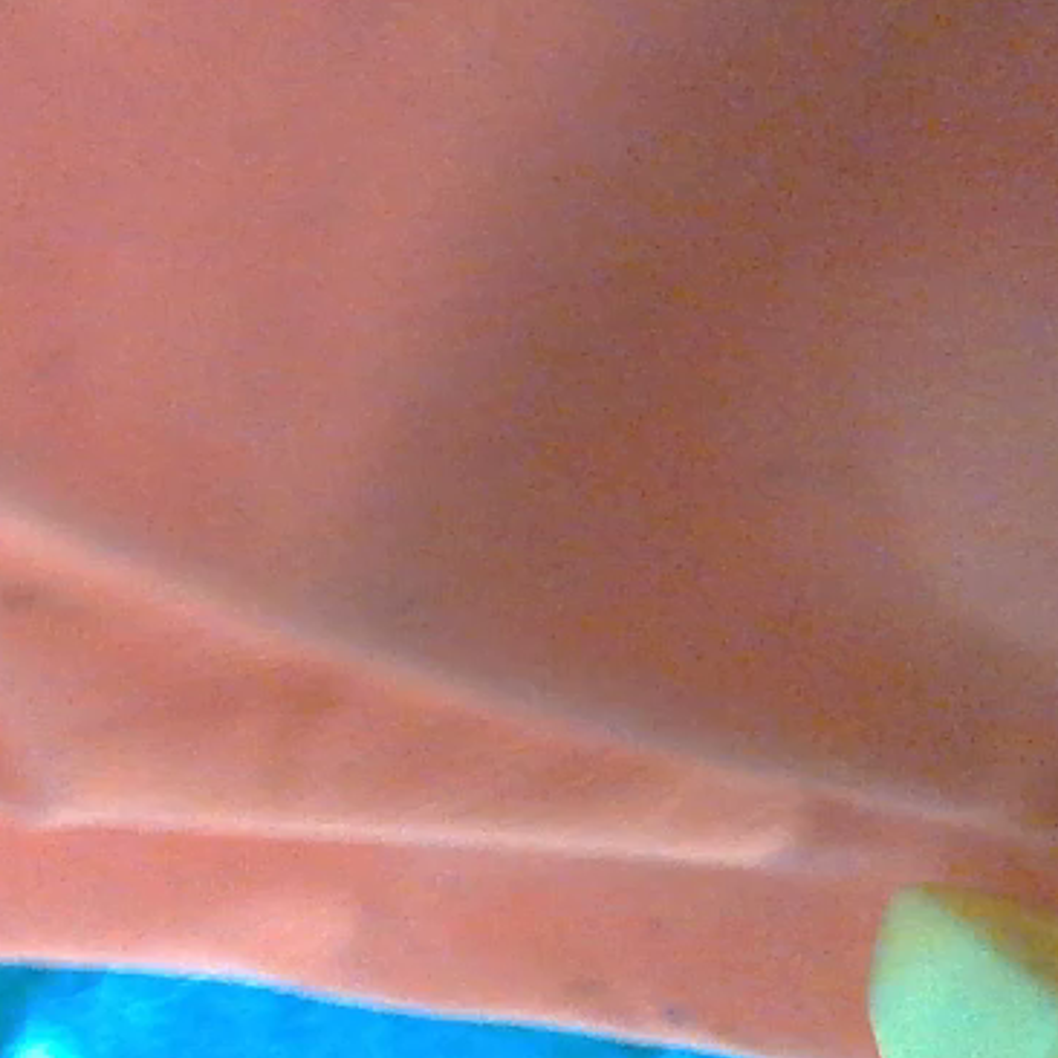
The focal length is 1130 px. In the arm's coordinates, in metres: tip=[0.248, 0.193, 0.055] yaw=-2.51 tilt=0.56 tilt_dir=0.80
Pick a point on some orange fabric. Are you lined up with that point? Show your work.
Orange fabric: pixel (481, 423)
Spot straight below the gripper: (546, 693)
Offset right in the image ≈ -0.010 m
Offset up in the image ≈ 0.029 m
Image right, in the arm's axes = (cos(yaw), sin(yaw)) = (cos(-2.51), sin(-2.51)) = (-0.807, -0.590)
Image up, in the arm's axes = (-sin(yaw), cos(yaw)) = (0.590, -0.807)
Move = offset right * image right + offset up * image up = -0.010 * (-0.807, -0.590) + 0.029 * (0.590, -0.807) = (0.025, -0.018) m
Goal = tip + move = (0.248, 0.193) + (0.025, -0.018) = (0.273, 0.175) m
Distance to move = sqrt(0.025^2 + (-0.018)^2) = 0.031 m
Lined up (within 0.02 m)? 0.031 >= 0.02, so no
